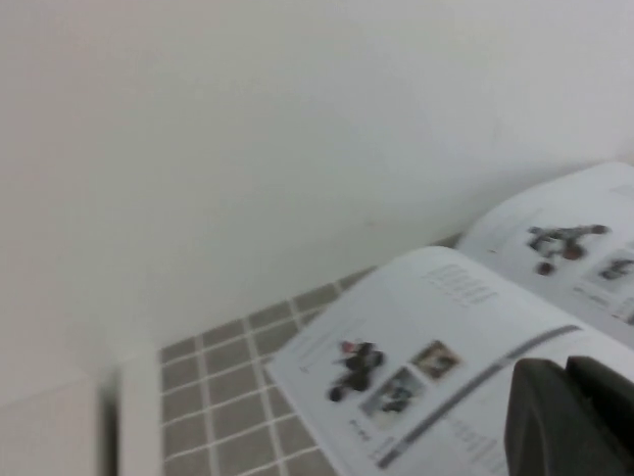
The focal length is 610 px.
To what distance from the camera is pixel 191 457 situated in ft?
1.54

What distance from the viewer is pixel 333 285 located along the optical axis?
2.001ft

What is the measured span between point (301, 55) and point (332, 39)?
28 mm

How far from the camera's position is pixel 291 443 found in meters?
0.45

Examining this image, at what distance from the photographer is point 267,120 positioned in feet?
1.69

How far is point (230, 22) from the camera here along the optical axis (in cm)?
46.3

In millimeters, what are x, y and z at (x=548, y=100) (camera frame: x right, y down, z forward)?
(220, -131, 586)

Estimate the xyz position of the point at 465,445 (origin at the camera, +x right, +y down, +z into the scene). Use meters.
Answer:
(0.093, 0.131, 0.385)

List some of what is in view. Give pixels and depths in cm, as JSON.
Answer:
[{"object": "page", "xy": [420, 352], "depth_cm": 45.7}]

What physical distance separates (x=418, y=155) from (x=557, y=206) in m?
0.14

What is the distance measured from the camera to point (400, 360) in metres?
0.46

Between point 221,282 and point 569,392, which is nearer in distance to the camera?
point 569,392

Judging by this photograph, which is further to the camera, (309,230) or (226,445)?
(309,230)

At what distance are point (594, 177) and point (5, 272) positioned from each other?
54.9cm

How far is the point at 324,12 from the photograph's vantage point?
1.580 ft

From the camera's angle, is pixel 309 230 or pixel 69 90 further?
pixel 309 230

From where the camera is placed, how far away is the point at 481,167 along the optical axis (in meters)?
0.60

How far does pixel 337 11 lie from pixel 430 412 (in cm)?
31.0
